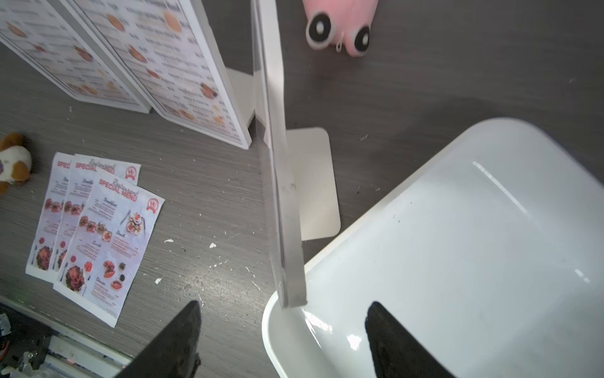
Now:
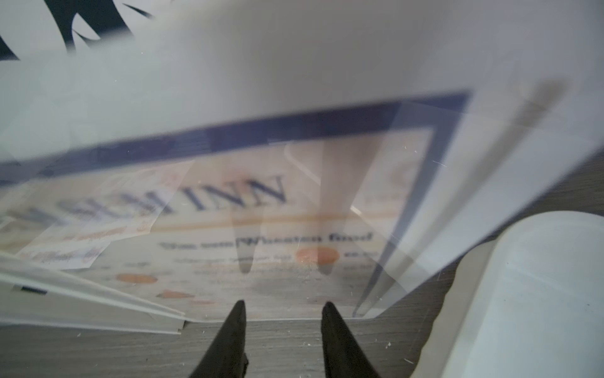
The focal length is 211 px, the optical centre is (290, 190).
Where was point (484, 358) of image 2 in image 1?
[432, 204]
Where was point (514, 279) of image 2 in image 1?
[473, 171]
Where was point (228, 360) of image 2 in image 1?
on the gripper
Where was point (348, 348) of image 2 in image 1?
on the gripper
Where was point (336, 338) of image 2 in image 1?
on the gripper
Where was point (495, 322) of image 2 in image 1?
[448, 189]
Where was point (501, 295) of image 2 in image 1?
[460, 177]
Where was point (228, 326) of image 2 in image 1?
on the gripper
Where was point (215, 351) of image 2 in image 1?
on the gripper
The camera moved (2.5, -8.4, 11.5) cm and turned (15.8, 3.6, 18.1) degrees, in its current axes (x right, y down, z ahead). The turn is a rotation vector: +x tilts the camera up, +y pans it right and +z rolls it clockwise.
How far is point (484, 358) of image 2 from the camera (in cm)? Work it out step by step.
Same point in image 1: (432, 204)
Lens distortion: small, but non-square pixels can throw off triangulation
Estimated depth ≈ 16.2 cm
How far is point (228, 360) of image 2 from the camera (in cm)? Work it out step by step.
Same point in image 1: it moves with the camera, so can't triangulate
Estimated depth ≈ 6.5 cm
